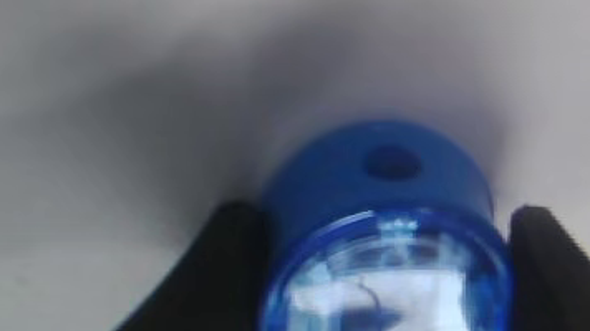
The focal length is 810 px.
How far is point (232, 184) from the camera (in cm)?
11.1
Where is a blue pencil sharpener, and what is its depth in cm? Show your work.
Position in the image: (388, 295)
Endpoints: (270, 260), (507, 260)
Size in the image = 507 − 270 = 237 px
Physical size ≈ 2.9 cm
Depth = focal length × physical size / size in the image = 810 × 2.9 / 237 = 9.9 cm
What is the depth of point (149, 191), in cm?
10.9
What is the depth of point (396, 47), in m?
0.10
